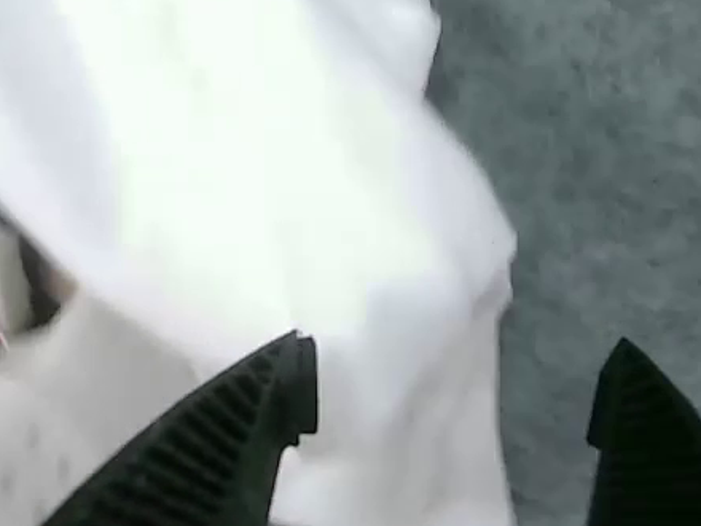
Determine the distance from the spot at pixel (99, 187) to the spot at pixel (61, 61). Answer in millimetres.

Looks like 33 millimetres.

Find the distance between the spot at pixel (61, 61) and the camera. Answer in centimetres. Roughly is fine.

Maybe 18 centimetres.

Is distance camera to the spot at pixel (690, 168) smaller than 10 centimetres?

no

